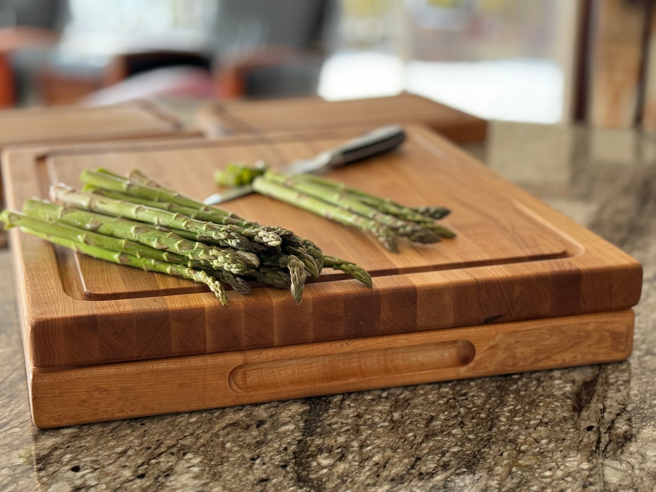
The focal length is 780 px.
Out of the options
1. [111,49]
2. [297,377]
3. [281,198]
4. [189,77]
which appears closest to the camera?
[297,377]

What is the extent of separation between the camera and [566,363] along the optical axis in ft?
2.94

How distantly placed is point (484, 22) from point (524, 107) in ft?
2.55

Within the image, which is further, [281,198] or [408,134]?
[408,134]

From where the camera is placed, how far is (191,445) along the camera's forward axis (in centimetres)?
75

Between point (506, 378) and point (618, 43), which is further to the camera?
point (618, 43)

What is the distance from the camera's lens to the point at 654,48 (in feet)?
8.09

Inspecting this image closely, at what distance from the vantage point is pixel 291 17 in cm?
491

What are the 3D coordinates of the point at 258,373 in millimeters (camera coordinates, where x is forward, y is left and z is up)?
(824, 73, -134)

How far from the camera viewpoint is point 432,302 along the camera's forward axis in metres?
0.84

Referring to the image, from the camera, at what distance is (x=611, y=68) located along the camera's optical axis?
2.58 m

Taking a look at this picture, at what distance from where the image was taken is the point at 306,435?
772mm

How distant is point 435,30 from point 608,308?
18.9ft

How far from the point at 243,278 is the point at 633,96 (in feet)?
6.86

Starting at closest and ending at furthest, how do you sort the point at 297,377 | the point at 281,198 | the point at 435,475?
the point at 435,475, the point at 297,377, the point at 281,198

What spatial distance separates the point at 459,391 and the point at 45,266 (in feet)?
1.58

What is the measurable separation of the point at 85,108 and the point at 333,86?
5339 mm

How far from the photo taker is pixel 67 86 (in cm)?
519

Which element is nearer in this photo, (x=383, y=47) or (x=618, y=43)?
(x=618, y=43)

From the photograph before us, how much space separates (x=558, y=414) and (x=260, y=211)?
0.52 metres

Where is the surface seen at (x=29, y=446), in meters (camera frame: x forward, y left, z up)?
(0.75, 0.29, -0.19)

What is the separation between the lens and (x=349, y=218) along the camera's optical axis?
101 centimetres

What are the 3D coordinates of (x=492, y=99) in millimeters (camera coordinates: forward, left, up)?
(6254, -1311, 1167)
